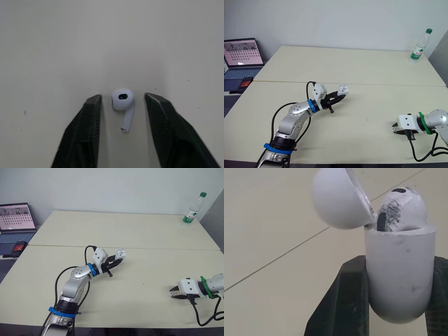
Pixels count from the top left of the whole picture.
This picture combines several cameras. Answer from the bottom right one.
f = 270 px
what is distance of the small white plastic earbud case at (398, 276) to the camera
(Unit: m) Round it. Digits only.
0.07

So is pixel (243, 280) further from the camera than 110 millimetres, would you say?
Yes.

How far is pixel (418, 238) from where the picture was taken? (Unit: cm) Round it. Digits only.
7

